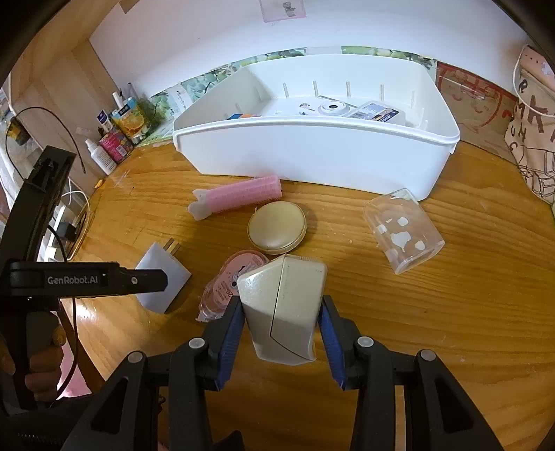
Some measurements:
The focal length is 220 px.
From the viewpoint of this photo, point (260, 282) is 100 millimeters away.
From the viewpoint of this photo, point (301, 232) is 182 millimeters away.
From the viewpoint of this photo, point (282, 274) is 99 millimeters away.
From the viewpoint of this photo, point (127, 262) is 244 millimeters away.
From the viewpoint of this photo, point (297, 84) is 337 millimeters away.
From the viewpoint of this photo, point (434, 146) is 118 millimeters away.
